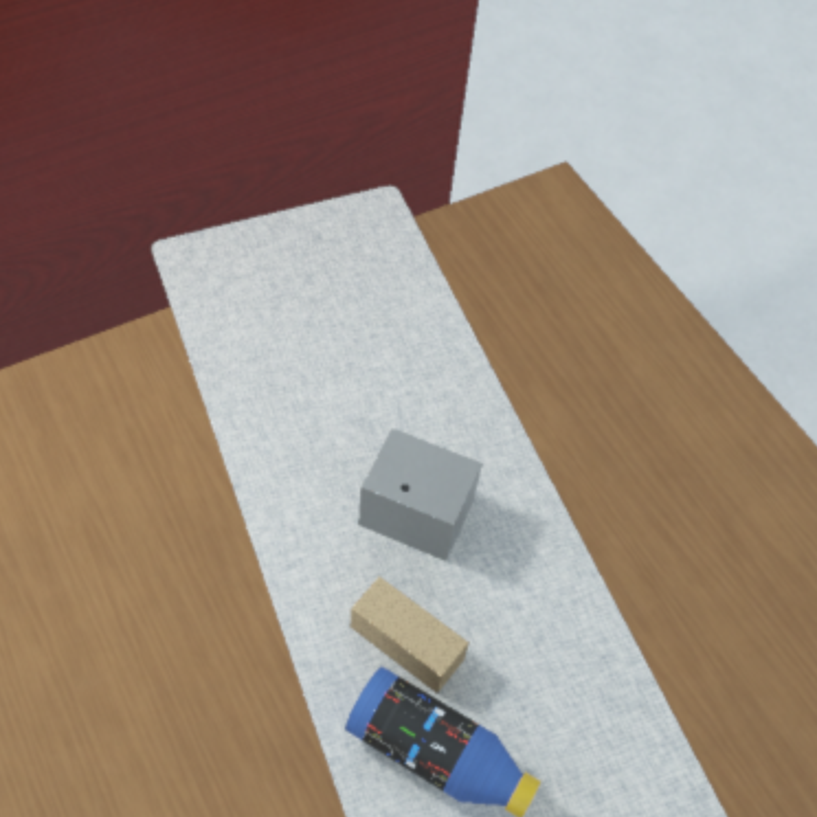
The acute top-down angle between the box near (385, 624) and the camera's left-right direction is 37°.
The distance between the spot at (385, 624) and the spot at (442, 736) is 9.9 centimeters.
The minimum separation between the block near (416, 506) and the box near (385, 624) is 5.2 centimeters.
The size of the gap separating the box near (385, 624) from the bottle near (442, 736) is 1.4 centimeters.
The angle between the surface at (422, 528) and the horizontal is 90°.
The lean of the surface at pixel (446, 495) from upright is 90°.
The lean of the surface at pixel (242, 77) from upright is 0°.
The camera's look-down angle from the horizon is 55°.
